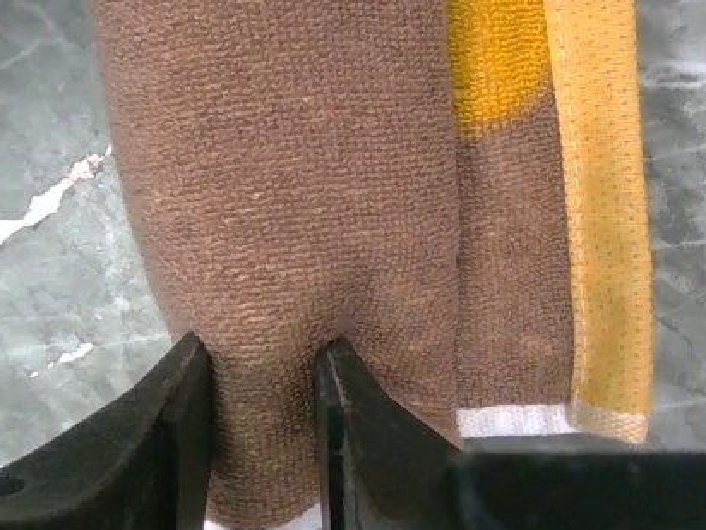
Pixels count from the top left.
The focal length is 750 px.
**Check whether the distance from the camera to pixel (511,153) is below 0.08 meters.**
No.

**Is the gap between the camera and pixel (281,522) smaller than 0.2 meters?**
Yes.

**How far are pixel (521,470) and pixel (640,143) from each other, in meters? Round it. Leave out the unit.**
0.13

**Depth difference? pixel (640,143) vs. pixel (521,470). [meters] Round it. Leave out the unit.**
0.11

